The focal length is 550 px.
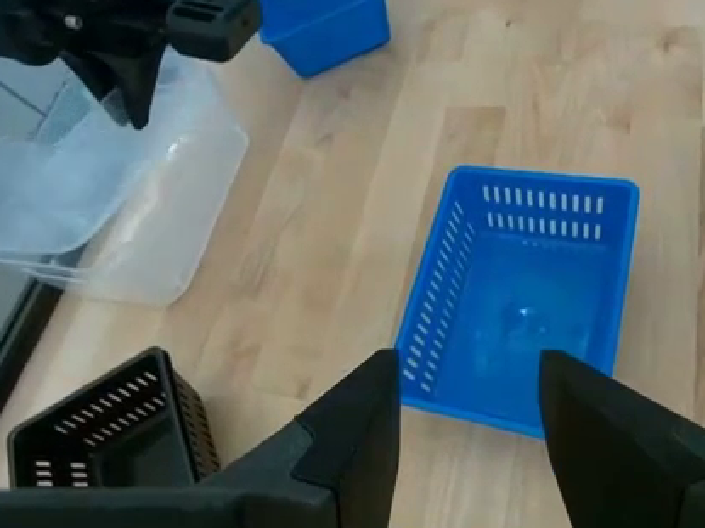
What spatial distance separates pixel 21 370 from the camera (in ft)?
1.54

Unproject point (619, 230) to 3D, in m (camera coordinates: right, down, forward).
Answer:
(0.156, -0.020, 0.306)

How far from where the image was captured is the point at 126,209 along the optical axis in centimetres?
40.0

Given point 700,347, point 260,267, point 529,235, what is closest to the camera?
point 700,347

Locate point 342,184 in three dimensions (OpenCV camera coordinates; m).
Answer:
(-0.007, -0.063, 0.443)

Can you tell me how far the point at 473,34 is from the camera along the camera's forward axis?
469mm

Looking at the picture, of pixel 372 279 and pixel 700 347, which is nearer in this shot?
pixel 700 347

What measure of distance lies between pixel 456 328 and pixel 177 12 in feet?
0.78

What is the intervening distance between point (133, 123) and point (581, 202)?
288 millimetres

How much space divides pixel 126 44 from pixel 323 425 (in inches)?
12.28

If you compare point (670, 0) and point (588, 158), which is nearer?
point (588, 158)

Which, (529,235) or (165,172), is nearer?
(529,235)

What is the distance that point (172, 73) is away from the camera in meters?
0.43

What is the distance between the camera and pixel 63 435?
1.239 feet

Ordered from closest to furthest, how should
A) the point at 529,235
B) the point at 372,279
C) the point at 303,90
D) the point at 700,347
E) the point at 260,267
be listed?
the point at 700,347
the point at 529,235
the point at 372,279
the point at 260,267
the point at 303,90

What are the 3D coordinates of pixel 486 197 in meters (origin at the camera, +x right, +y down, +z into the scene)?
(0.086, -0.042, 0.346)

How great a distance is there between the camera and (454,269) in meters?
0.35

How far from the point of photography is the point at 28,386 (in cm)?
46.0

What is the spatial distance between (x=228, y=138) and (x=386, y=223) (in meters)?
0.16

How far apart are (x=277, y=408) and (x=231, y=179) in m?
0.21

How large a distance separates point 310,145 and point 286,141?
0.03m

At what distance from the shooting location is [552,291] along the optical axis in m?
0.34

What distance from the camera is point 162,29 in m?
0.31
